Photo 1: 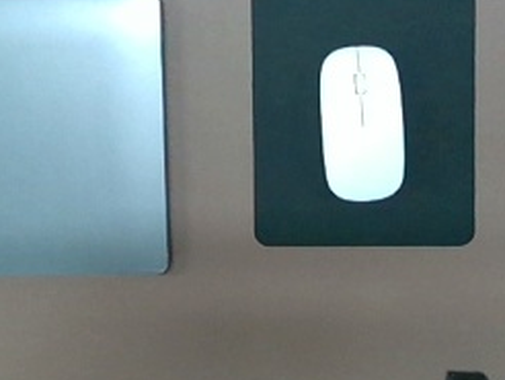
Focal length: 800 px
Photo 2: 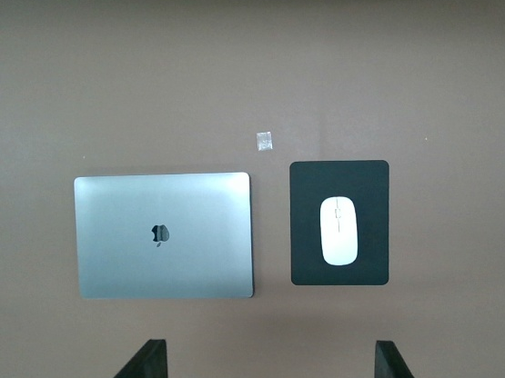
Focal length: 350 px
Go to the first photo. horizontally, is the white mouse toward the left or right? Right.
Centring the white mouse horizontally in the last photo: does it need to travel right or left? Left.
